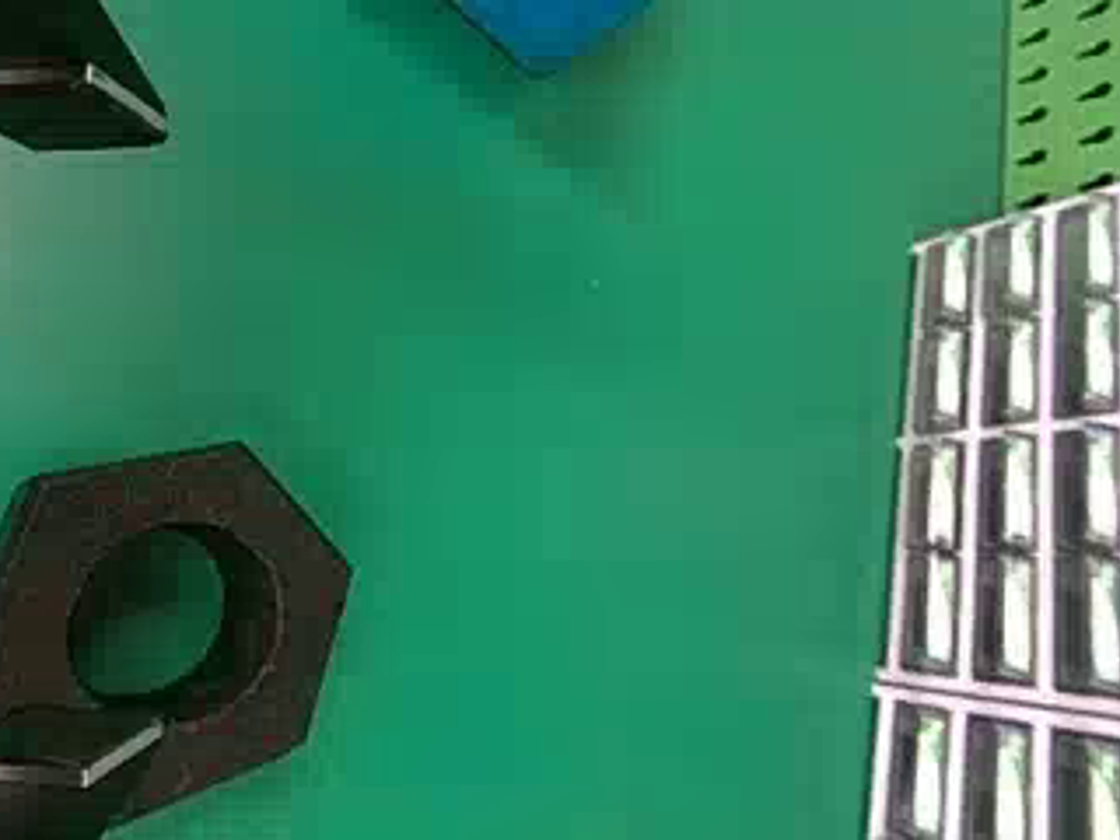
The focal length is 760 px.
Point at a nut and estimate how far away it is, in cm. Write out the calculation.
Position in the image: (236, 708)
Edge pixels: (8, 516), (310, 713)
Size in the image = sqrt((310 - 8)^2 + (713 - 516)^2) = 361 px
Physical size ≈ 9.0 cm
Depth = focal length * physical size / size in the image = 760 * 9.0 / 361 = 18.9 cm
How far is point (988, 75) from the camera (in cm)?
71.8
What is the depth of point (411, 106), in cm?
30.4
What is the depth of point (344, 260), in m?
0.281
